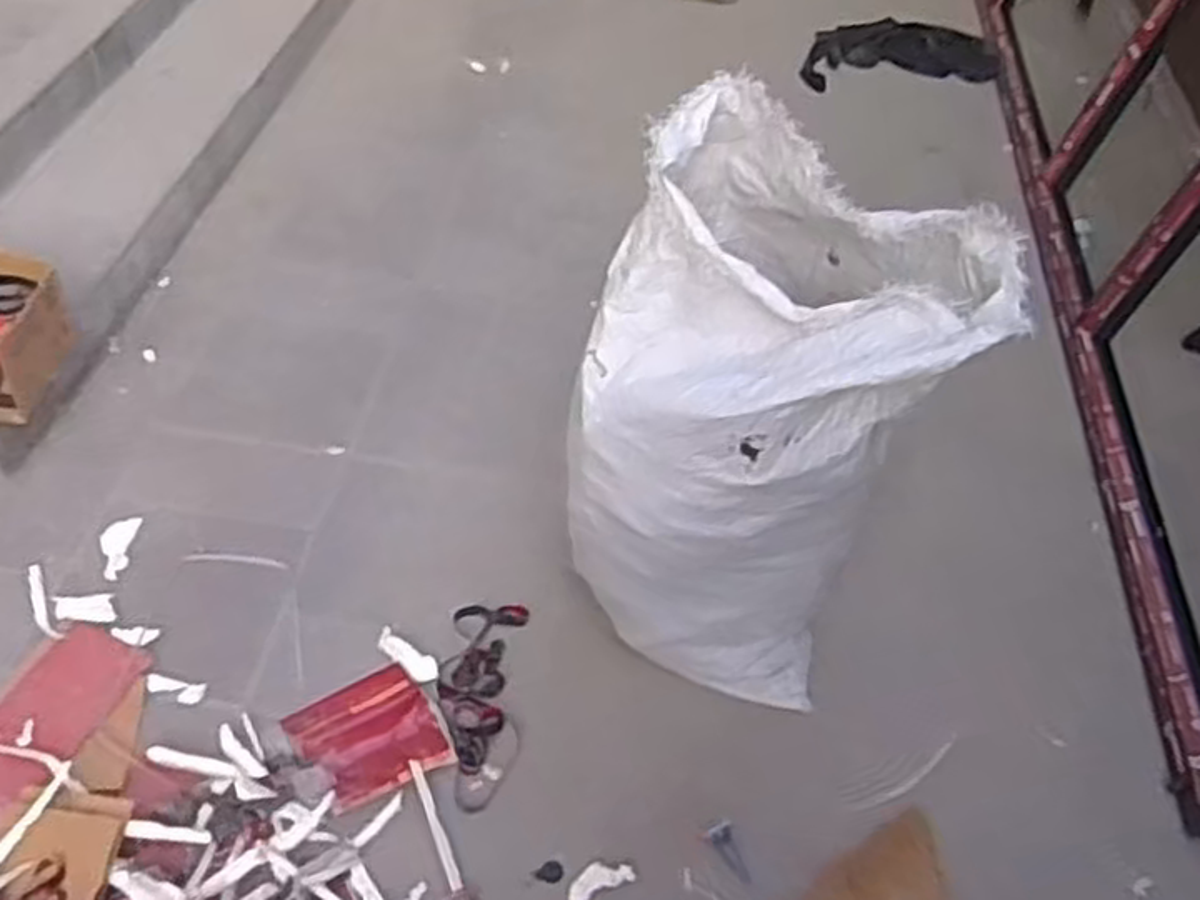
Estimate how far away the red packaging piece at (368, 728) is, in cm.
183.3
